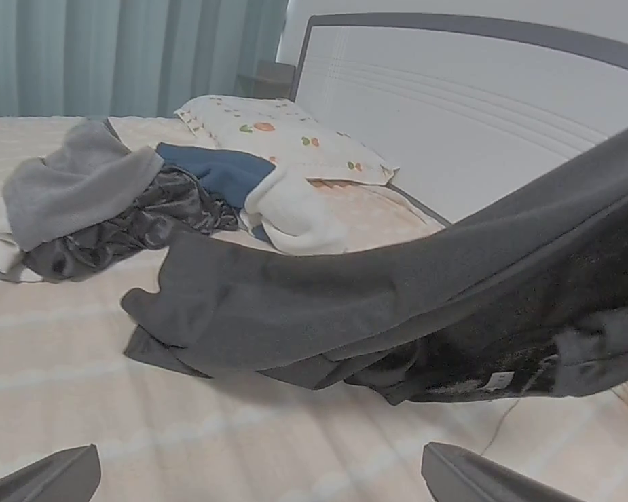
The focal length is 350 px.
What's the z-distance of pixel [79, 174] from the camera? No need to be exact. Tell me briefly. 0.32 m or so.
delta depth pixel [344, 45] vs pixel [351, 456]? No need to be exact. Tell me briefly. About 0.79 m.
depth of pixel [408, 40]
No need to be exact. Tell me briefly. About 0.82 m from the camera.
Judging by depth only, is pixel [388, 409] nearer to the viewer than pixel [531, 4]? Yes.
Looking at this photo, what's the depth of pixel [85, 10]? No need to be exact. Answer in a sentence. That's 1.04 m.
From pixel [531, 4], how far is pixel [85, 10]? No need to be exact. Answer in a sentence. My estimate is 1.45 m.
